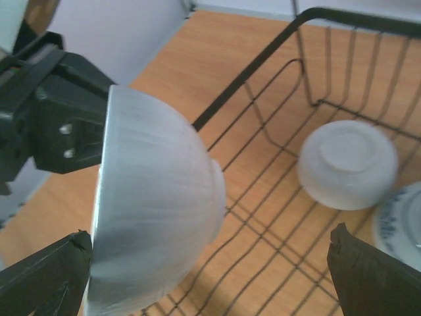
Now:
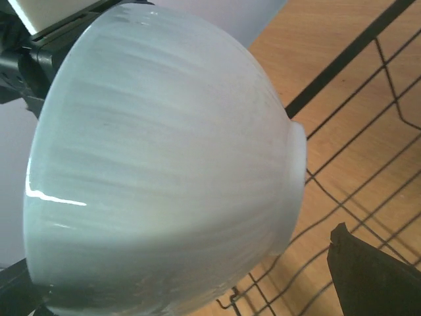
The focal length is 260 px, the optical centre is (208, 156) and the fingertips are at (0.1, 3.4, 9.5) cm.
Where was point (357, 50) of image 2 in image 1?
[234, 89]
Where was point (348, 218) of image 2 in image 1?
[236, 220]
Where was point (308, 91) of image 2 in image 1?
[206, 114]
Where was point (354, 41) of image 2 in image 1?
[231, 84]
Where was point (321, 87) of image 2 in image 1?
[214, 111]
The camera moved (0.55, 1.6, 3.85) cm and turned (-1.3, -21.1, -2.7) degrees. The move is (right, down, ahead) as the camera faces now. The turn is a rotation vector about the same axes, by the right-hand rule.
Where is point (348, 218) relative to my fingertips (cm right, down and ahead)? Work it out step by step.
Same point in image 1: (236, 220)
Lens distortion: small, but the parallax is too slight for a reliable depth
Depth ≈ 29.3 cm
Right of the camera ≈ 15.9 cm
Down from the camera ≈ 7.2 cm
Offset = (right, down, depth) - fingertips = (15.9, 7.2, 29.3) - (0.1, 3.4, 9.5) = (15.8, 3.8, 19.8) cm
If I closed now, would that point be between the fingertips? no
